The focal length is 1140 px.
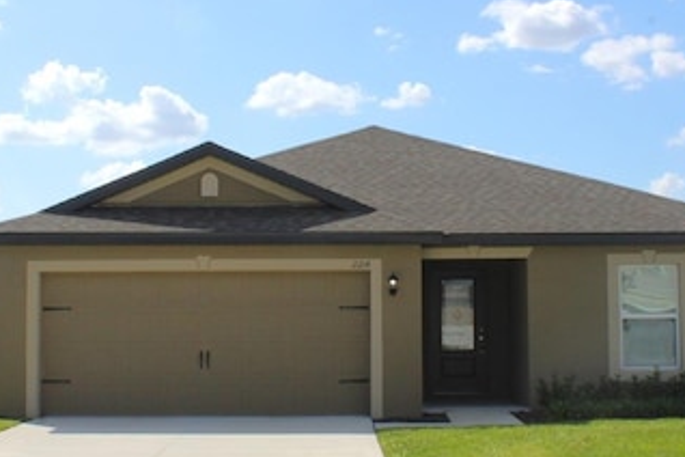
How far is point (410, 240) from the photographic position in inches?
661

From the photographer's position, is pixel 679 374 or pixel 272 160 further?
pixel 272 160

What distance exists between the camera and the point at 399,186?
792 inches

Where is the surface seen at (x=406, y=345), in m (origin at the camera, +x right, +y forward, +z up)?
(0.93, 16.75, -1.72)

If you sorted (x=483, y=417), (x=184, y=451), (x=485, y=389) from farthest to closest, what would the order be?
(x=485, y=389) > (x=483, y=417) > (x=184, y=451)

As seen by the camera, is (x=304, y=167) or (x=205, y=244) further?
(x=304, y=167)

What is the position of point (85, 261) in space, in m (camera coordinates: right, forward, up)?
(-3.81, 16.92, -0.49)

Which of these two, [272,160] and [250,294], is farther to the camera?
[272,160]

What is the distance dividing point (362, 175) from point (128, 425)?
6958 millimetres

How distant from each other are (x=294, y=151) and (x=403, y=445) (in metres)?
10.0

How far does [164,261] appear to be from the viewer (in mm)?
16873

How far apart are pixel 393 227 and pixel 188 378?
3.76 m

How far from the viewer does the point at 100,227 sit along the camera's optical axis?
55.5ft

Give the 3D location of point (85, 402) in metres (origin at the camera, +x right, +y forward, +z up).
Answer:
(-3.82, 17.01, -2.58)

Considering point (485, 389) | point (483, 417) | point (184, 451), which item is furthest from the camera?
point (485, 389)

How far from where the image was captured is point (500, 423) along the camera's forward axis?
51.6 ft

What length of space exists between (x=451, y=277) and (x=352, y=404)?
358cm

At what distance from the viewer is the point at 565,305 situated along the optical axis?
17686mm

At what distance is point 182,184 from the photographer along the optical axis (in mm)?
18186

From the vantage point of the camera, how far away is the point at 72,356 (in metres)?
17.0

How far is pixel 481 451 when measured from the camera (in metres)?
12.9

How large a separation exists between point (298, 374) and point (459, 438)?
3661 mm

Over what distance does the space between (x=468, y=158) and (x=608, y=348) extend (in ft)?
19.2
